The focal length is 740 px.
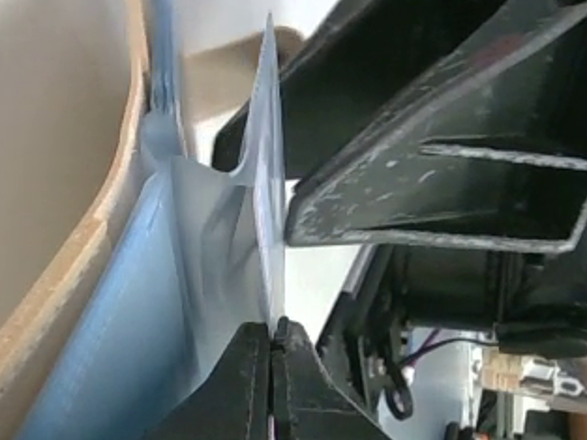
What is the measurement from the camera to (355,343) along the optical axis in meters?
0.40

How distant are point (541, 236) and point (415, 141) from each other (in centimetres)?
4.9

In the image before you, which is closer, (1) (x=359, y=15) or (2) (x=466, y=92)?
(2) (x=466, y=92)

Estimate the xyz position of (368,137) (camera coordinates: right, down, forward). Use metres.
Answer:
(0.016, -0.018, 0.160)

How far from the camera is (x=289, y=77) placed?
180mm

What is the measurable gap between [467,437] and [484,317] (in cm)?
34.8

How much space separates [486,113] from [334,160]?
0.136ft

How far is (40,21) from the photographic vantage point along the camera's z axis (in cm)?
16.1

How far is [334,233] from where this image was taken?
0.17 meters

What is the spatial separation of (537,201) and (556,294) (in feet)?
0.77

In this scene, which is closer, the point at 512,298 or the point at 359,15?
the point at 359,15

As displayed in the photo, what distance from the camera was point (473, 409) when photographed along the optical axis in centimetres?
101.8

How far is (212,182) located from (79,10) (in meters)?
0.07

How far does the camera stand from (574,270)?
1.356 feet

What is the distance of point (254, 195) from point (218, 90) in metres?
0.10

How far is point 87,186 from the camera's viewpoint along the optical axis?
0.18 metres

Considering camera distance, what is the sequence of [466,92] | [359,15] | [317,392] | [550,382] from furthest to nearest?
1. [550,382]
2. [359,15]
3. [466,92]
4. [317,392]

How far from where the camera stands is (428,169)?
173 millimetres

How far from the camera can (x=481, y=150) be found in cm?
17.3

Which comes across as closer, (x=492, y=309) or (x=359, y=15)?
(x=359, y=15)

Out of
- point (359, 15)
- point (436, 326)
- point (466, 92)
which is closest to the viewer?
point (466, 92)

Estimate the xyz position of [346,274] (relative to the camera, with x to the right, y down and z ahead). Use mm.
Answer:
(29, 30, 405)

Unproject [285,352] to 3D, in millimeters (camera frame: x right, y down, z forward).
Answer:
(-1, 22, 122)
